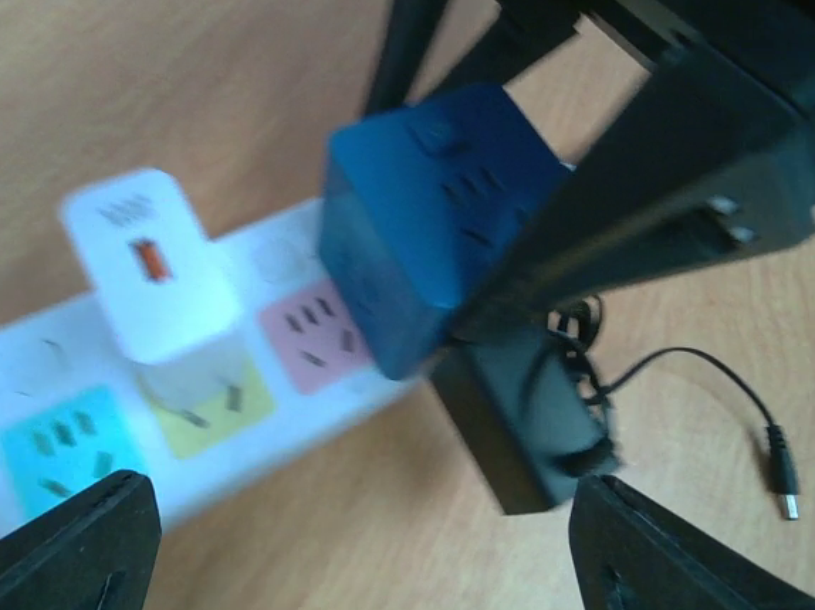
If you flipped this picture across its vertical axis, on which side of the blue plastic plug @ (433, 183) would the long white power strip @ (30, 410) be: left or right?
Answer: right
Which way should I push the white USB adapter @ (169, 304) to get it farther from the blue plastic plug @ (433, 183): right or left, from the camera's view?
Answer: left
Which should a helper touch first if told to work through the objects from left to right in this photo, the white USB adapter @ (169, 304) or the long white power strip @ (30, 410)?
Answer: the long white power strip
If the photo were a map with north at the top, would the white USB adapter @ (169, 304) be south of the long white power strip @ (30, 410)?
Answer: no
